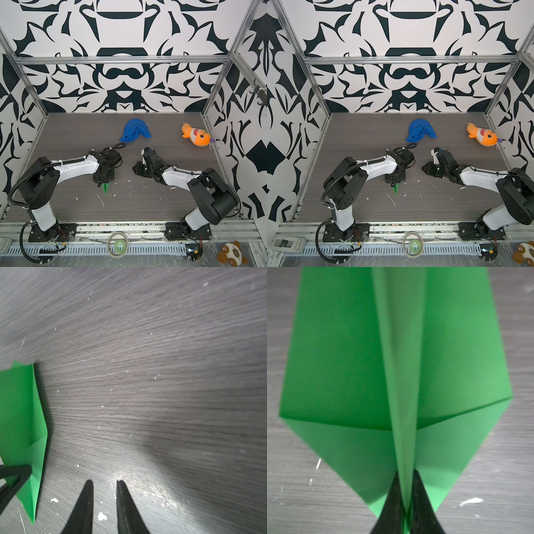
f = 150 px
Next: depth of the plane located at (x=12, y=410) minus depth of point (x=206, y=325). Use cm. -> 5.8 cm.
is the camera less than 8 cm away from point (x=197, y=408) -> No.
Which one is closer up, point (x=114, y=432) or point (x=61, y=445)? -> Point (x=114, y=432).
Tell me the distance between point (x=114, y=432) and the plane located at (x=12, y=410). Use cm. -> 13.6 cm.
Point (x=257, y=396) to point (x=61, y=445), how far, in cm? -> 17.1 cm.
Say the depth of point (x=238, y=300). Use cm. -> 9.7 cm.
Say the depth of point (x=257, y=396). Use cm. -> 9.3 cm.
